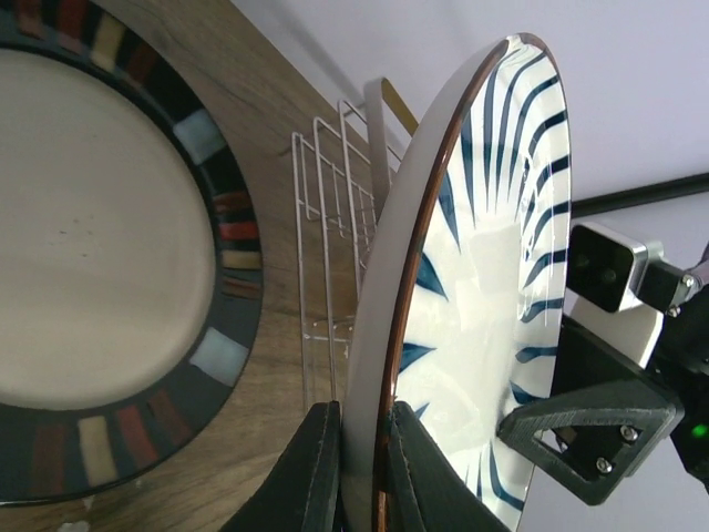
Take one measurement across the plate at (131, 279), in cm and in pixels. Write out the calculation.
Real size ~ 21.9 cm
Edges: (131, 31), (131, 477)
Size in the image = 477 - 31 = 446 px
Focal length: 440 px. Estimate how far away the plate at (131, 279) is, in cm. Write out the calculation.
Depth = focal length * real size / size in the image = 440 * 21.9 / 446 = 21.6 cm
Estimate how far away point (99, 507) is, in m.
0.20
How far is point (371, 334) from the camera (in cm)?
7.7
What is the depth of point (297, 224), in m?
0.39
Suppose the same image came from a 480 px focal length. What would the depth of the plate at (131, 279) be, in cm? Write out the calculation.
Depth = focal length * real size / size in the image = 480 * 21.9 / 446 = 23.6 cm
